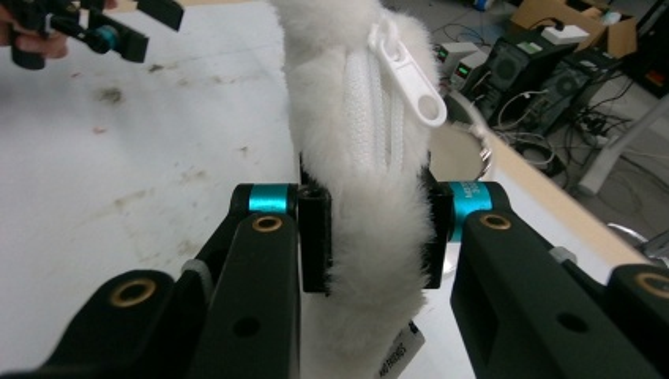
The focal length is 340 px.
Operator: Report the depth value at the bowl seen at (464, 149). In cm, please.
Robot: 23.6
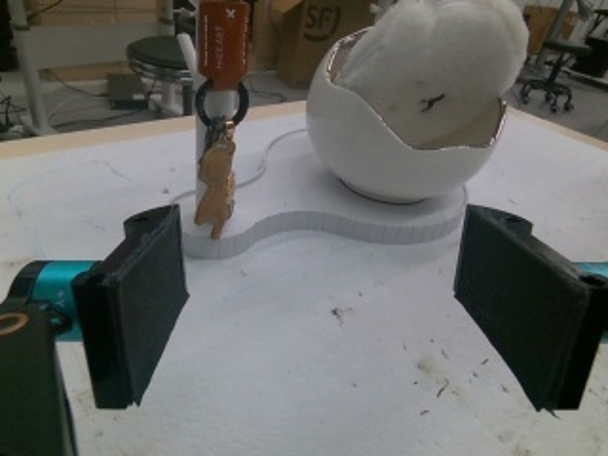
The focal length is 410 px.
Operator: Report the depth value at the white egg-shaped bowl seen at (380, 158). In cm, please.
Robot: 25.9
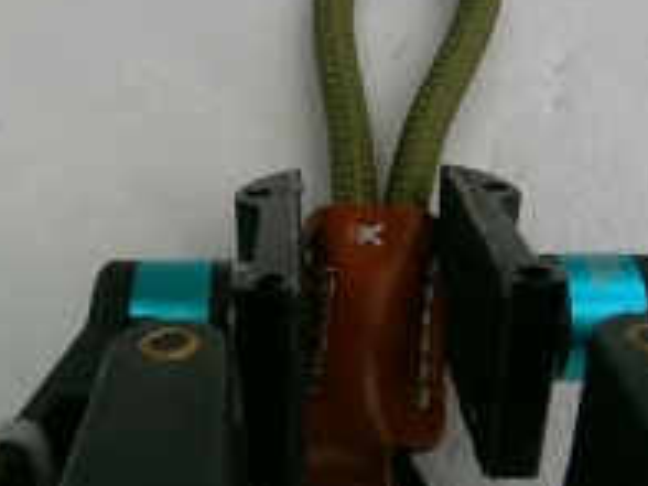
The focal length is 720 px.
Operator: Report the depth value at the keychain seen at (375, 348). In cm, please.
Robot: 8.5
